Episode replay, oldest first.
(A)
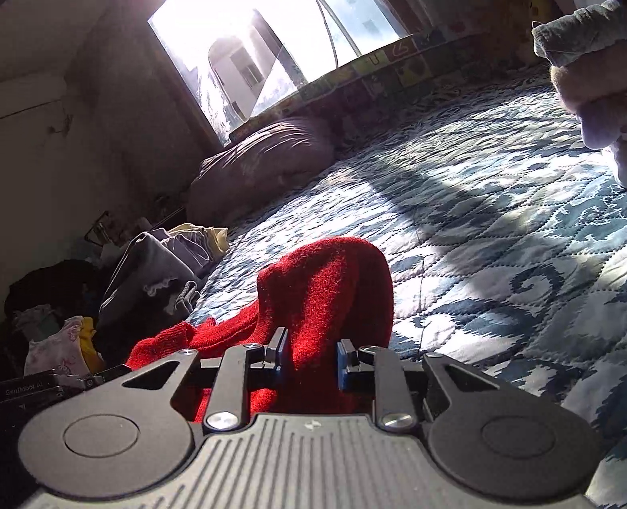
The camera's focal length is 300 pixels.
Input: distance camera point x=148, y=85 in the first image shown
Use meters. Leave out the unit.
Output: 1.623
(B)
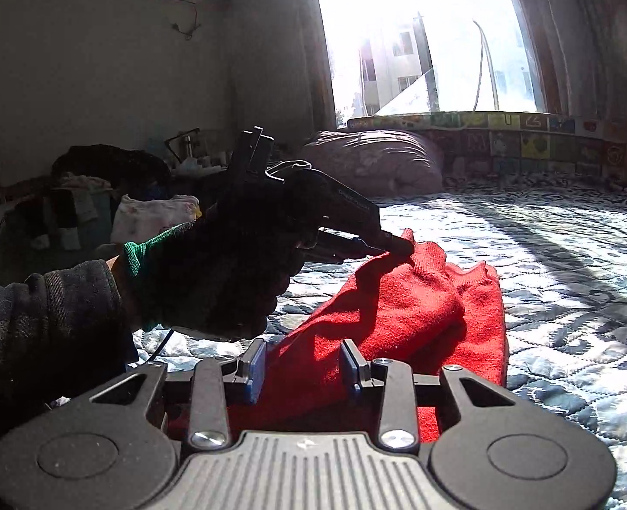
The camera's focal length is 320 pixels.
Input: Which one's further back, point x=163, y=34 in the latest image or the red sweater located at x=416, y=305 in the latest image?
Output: point x=163, y=34 in the latest image
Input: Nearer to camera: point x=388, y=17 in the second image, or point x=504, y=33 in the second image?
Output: point x=504, y=33 in the second image
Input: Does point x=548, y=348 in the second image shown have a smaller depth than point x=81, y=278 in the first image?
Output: yep
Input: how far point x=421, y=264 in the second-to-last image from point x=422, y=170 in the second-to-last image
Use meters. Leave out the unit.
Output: 0.314
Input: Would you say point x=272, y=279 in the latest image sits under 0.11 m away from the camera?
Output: nope
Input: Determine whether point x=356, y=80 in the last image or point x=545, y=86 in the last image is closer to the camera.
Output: point x=545, y=86 in the last image
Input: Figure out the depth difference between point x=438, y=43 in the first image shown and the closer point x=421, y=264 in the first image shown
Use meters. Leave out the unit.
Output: 0.865
